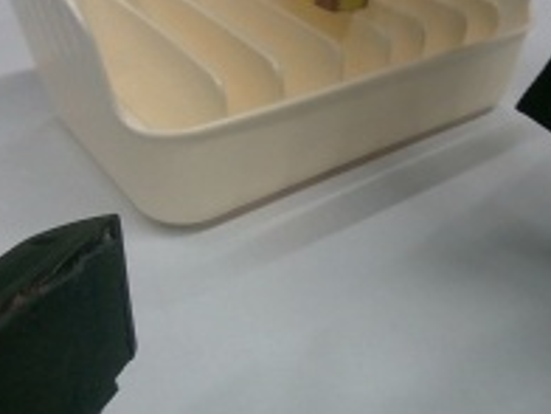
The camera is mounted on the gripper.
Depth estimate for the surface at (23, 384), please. About 6.7 cm from the camera.
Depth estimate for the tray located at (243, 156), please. About 23.6 cm from the camera.
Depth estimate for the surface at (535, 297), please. About 22.1 cm from the camera.
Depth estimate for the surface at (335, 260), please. About 24.0 cm from the camera.
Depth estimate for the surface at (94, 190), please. About 27.7 cm from the camera.
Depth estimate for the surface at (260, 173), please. About 24.7 cm from the camera.
